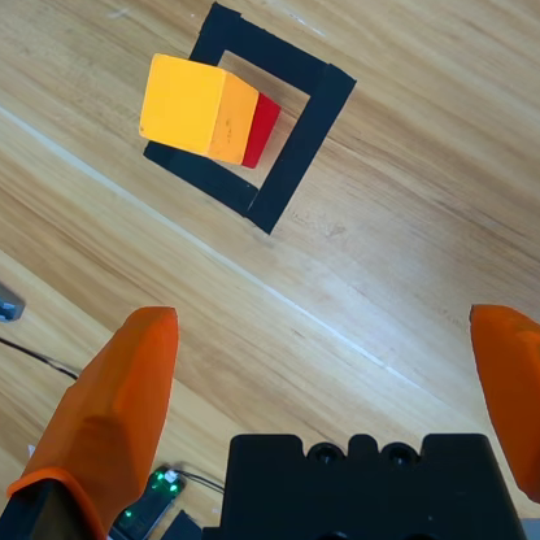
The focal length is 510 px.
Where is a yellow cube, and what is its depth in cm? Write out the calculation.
Pixel: (199, 108)
Edge pixels: (146, 95), (250, 121)
Apparent span = √((250 − 146)² + (121 − 95)²) = 107 px
True span ≈ 5.1 cm
Distance = focal length × true span / apparent span = 510 × 5.1 / 107 = 24.3 cm
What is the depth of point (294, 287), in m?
0.31
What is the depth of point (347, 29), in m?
0.28
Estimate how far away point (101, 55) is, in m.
0.33
